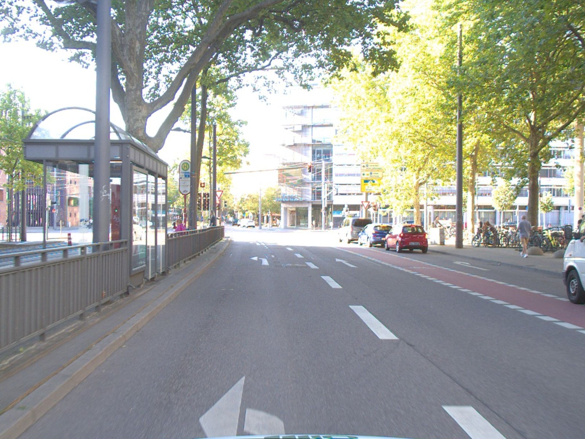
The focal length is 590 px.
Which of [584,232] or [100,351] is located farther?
[584,232]

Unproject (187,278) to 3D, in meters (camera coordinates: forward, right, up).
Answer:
(14.36, -2.58, -1.36)

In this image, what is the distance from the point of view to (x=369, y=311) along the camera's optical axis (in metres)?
10.3

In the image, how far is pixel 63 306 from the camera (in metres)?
6.88

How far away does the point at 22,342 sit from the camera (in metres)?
5.62

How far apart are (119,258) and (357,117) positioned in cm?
4343

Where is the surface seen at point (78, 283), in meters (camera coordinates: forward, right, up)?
(7.49, -2.74, -0.78)

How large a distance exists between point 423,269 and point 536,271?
12.7 ft

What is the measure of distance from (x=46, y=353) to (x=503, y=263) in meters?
21.3

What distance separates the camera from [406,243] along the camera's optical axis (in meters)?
31.4

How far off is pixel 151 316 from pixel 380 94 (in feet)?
142

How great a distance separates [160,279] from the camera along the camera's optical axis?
13469 mm

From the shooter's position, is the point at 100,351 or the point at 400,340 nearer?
the point at 100,351

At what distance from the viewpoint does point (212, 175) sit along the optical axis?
41368 millimetres

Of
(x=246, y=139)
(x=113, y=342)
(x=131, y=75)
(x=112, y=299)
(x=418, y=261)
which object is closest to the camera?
(x=113, y=342)

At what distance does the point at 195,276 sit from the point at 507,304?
24.1 feet

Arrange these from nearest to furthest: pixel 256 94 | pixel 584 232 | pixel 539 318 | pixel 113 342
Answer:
pixel 113 342
pixel 539 318
pixel 584 232
pixel 256 94

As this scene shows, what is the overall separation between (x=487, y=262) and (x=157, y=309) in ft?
60.2

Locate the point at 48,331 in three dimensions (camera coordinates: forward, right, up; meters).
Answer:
(6.22, -2.59, -1.13)

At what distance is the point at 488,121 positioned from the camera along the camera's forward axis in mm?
30310

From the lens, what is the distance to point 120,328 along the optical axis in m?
7.76

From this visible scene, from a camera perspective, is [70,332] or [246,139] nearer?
[70,332]

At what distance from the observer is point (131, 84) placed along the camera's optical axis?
51.9ft
